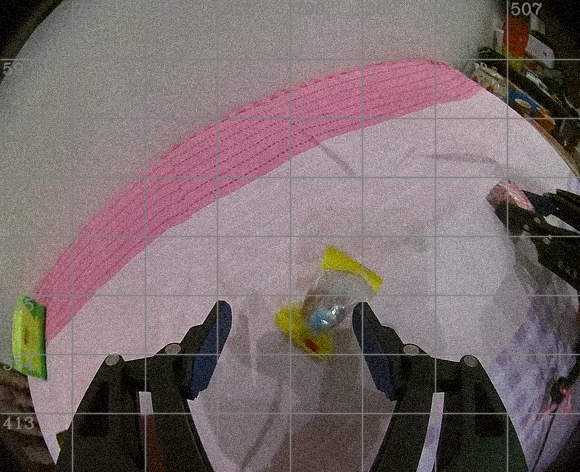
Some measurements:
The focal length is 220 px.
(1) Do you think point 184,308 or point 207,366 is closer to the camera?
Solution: point 207,366
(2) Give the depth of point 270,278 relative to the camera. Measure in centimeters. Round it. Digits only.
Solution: 16
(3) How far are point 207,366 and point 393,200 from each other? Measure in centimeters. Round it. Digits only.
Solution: 17
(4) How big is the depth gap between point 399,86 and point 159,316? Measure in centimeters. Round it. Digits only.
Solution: 10
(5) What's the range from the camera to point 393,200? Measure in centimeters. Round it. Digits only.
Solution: 17
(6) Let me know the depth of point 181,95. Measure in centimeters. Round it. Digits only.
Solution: 21
